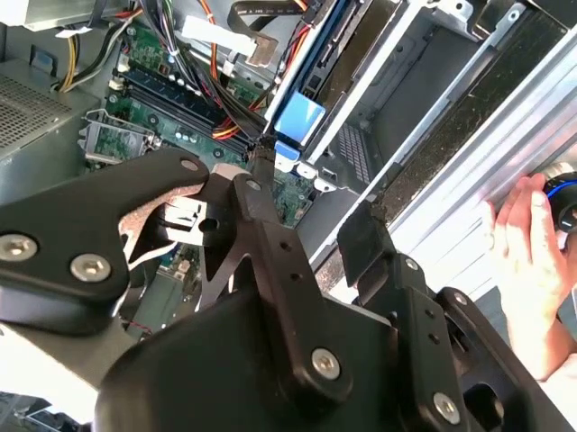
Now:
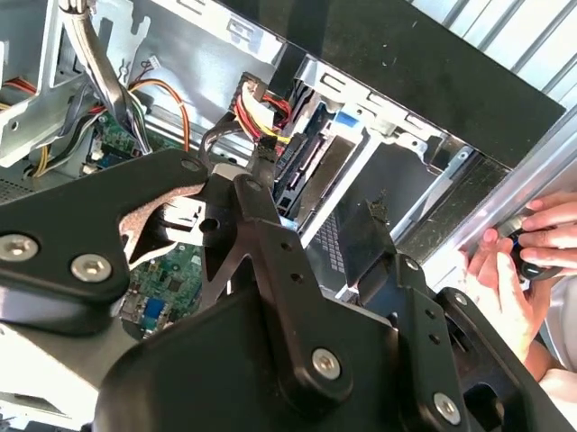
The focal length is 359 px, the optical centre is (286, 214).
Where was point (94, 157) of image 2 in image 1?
[120, 69]
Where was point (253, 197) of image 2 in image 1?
on the gripper
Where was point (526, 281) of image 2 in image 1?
[562, 234]
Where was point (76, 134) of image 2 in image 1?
[103, 49]
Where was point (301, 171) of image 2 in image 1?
[334, 43]
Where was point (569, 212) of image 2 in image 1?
out of view
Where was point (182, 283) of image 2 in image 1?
hidden
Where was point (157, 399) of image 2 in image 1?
on the gripper
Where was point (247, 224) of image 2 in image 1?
on the gripper
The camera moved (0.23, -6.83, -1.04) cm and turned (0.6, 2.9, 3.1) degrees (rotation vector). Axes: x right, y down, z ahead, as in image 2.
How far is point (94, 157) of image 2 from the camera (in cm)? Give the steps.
Match in image 1: (120, 69)
Lens distortion: small
With the camera's turn undone = (120, 69) rotated by (-0.6, -2.9, -3.1) degrees = (90, 80)
Shift in y = 80 − 157 = -77 px
Pixels from centre = 80 − 214 = -134 px
Depth = (focal length × move down − pixels from centre × move ahead) ÷ shift = (359 × (-6.83) − (-134) × (-1.04)) ÷ (-77) = (-2451.97 − 139.36) ÷ (-77) = -2591.33 ÷ (-77) = 33.7 cm
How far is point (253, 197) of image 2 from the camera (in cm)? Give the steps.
Match in image 1: it moves with the camera, so can't triangulate
Depth by eye ≈ 10.7 cm
